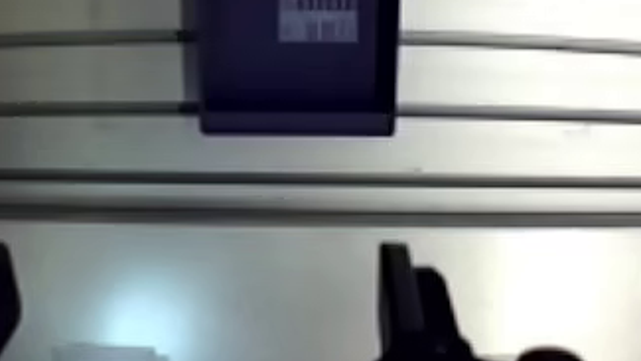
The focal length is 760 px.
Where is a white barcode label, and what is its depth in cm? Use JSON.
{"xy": [318, 8], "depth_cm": 48.0}
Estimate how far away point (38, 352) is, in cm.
56.3
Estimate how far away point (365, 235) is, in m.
0.527
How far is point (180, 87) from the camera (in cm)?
50.4
